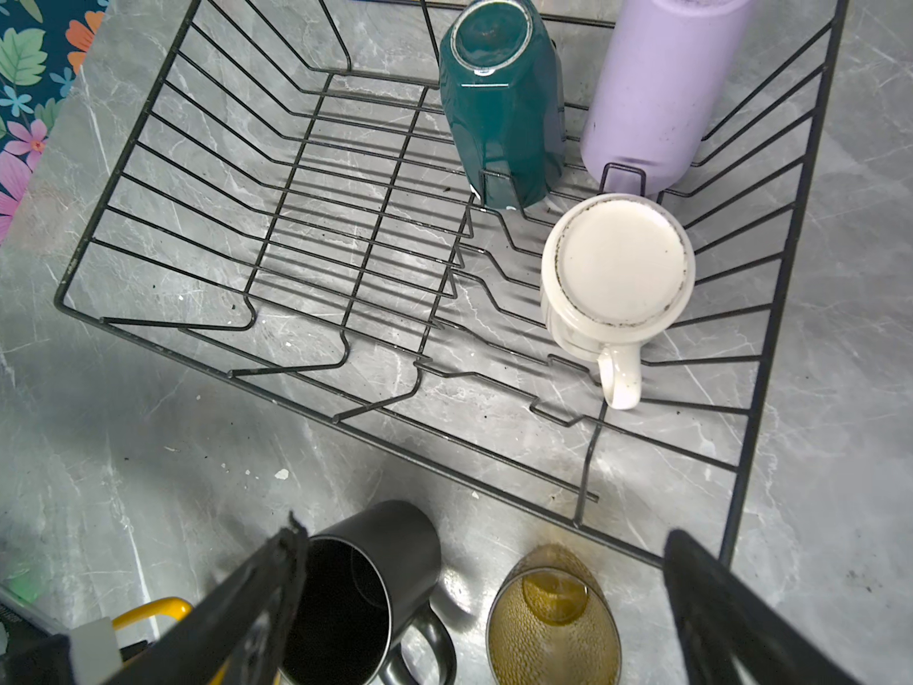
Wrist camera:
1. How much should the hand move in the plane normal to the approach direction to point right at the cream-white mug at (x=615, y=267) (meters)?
In the end effector's frame, pointing the fingers straight at the cream-white mug at (x=615, y=267) calls for a shift of 0.077 m to the right and 0.022 m up.
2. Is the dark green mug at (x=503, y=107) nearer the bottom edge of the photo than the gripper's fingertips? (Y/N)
N.
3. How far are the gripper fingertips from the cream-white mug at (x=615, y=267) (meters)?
My estimate: 0.161 m.
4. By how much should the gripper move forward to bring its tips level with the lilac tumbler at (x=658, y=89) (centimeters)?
18.5 cm in the pointing direction.
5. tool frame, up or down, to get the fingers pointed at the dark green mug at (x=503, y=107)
In the end effector's frame, the vertical direction toward the dark green mug at (x=503, y=107) is up.
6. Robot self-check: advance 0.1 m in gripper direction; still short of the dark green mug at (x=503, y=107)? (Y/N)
Y
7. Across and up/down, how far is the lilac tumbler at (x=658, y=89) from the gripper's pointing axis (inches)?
The alignment correction needed for the lilac tumbler at (x=658, y=89) in the gripper's frame is 4.0 in to the right and 4.1 in up.
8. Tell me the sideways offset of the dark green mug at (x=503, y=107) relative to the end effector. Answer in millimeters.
Something like 17 mm to the right.
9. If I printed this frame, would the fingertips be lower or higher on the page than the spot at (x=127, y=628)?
The fingertips are higher in the frame.
